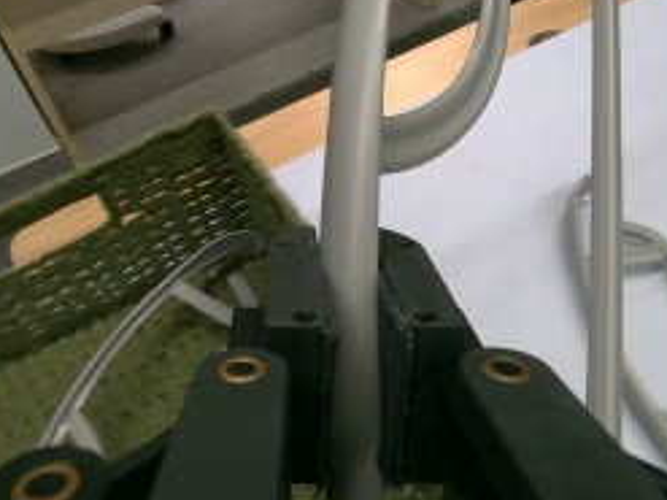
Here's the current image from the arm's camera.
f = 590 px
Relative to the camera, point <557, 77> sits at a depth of 52.9 centimetres.
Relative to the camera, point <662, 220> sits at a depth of 41.4 centimetres.
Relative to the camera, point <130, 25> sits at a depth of 174.1 centimetres.
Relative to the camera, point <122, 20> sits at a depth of 174.4 centimetres.
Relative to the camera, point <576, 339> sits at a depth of 36.0 centimetres.
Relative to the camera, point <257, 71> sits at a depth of 167.6 centimetres.
